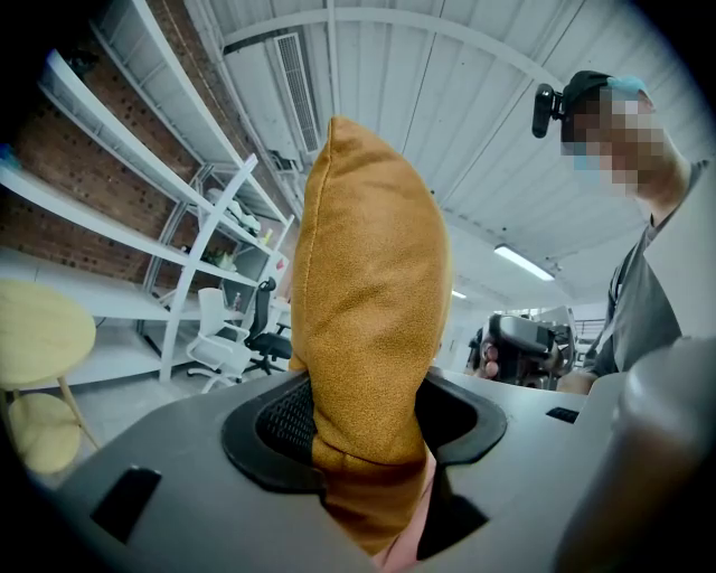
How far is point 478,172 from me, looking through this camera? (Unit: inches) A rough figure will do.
The camera is 54 inches from point 478,172.
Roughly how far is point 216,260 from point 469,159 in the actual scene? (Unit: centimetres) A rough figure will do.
~268 centimetres
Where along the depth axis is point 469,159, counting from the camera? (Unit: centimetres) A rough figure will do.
Roughly 130 centimetres.
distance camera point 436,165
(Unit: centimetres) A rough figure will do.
Around 153 centimetres.
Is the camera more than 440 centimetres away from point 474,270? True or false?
false
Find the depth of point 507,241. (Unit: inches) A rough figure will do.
Looks like 82 inches.
